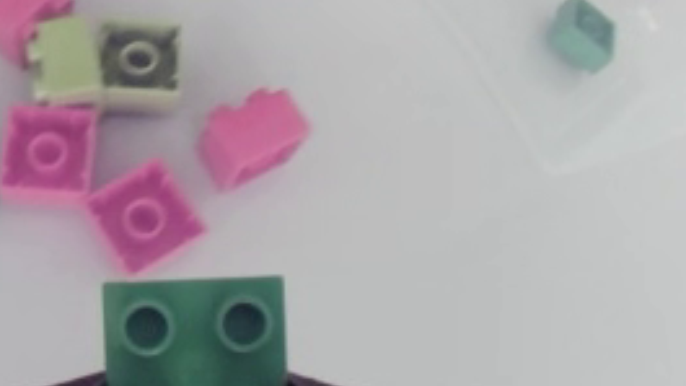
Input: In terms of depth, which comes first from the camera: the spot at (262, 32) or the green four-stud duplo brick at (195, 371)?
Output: That would be the green four-stud duplo brick at (195, 371).
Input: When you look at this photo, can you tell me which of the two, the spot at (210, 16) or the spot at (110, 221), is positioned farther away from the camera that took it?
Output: The farther one is the spot at (210, 16).
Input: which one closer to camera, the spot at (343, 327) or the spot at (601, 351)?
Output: The spot at (343, 327), I think.
